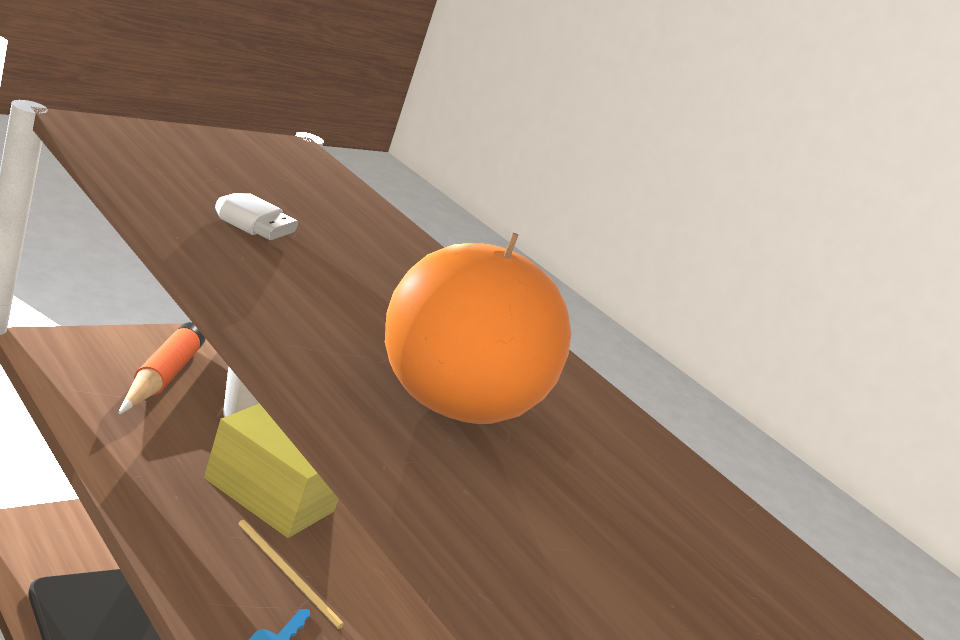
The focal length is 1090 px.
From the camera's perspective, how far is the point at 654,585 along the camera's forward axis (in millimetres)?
387

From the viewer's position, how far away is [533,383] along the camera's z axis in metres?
0.418

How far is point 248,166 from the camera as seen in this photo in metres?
0.630

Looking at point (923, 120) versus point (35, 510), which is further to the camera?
point (923, 120)

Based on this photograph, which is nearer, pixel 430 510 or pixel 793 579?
pixel 430 510

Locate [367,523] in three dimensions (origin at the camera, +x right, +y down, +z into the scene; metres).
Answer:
(-0.039, 0.070, 0.374)

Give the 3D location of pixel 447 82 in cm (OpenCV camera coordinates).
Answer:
(-13.6, -99.4, 454.6)

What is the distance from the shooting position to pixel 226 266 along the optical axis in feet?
1.643

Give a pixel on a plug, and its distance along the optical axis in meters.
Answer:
(255, 215), 0.538 meters

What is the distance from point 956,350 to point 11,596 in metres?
2.876

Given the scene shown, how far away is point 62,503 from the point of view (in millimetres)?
750

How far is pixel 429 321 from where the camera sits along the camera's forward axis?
1.345 feet

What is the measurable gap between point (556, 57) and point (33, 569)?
3.643 meters

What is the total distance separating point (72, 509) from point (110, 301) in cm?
217.6

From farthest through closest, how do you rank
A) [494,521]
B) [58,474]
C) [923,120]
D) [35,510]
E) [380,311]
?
1. [923,120]
2. [58,474]
3. [35,510]
4. [380,311]
5. [494,521]

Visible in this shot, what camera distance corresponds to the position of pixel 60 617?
0.648 meters

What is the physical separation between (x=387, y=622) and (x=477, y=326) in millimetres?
204

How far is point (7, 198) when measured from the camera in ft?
1.998
